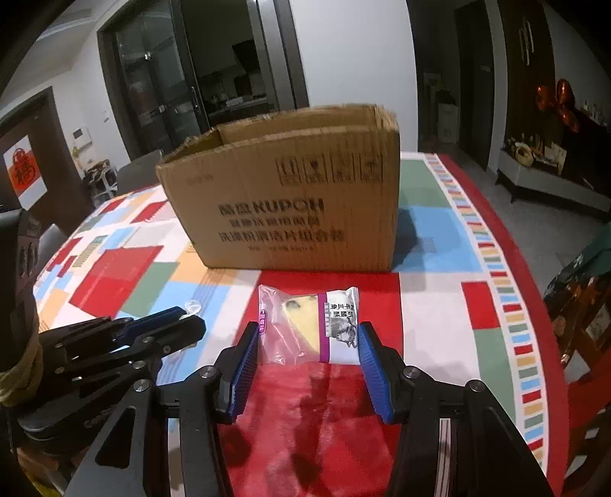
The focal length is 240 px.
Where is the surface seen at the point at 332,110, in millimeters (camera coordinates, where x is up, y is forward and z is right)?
(191, 250, 29)

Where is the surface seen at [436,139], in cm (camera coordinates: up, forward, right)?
(176.4, 266.5, 182.0)

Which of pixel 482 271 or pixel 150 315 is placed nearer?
pixel 150 315

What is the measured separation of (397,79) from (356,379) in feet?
4.360

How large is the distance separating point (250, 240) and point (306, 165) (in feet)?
0.349

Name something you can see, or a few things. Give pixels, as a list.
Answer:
- clear snack packet (309,325)

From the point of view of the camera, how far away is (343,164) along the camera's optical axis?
0.537 feet

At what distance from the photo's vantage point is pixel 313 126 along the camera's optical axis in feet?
0.883

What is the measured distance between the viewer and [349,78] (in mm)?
935

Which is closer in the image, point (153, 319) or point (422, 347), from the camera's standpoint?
point (153, 319)

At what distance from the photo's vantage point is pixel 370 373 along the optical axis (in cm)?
8.9

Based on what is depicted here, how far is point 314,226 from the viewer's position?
8.35 inches

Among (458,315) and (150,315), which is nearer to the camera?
(150,315)

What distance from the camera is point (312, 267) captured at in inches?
10.03

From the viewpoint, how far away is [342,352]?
0.108 metres

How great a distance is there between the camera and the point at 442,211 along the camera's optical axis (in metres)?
0.311

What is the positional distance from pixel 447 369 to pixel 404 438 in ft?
0.490

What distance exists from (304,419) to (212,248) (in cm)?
20.6
